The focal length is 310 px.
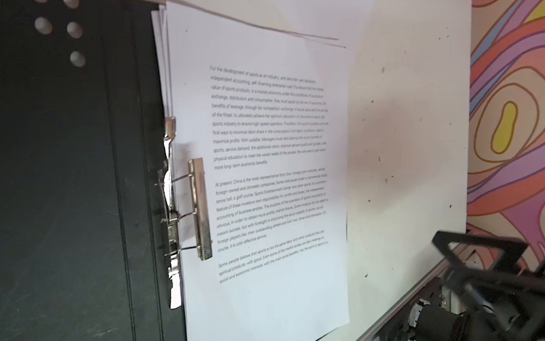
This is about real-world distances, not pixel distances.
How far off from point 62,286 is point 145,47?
0.152 meters

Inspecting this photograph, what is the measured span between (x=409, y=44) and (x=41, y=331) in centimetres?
50.1

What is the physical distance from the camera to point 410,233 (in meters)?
0.496

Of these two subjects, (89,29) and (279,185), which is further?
(279,185)

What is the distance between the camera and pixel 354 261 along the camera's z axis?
0.394 metres

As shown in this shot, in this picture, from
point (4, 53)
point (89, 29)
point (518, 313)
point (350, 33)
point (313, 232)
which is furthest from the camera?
point (350, 33)

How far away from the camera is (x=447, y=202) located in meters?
0.586

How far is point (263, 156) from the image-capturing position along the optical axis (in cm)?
28.5

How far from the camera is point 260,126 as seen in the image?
0.923ft

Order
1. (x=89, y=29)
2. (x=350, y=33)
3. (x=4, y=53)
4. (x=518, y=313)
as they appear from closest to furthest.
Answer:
(x=4, y=53) → (x=89, y=29) → (x=518, y=313) → (x=350, y=33)

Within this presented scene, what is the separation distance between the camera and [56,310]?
176 mm

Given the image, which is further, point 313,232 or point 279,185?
point 313,232

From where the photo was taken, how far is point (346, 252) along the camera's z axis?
1.248ft

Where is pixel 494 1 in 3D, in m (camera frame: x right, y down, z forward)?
(0.413, -0.294, 0.633)

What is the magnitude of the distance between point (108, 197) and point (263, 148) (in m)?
0.136

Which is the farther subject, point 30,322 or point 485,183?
point 485,183

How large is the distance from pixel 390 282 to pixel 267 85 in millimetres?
337

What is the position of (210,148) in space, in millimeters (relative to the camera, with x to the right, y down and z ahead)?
(-50, -16, 246)

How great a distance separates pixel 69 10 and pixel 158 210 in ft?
0.410

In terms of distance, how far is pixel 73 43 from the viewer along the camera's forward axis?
0.593 feet

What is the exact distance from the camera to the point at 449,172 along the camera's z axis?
58.5 centimetres

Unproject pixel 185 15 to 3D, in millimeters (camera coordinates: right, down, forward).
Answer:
(-63, -104, 229)

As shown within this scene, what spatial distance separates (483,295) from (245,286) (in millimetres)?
190
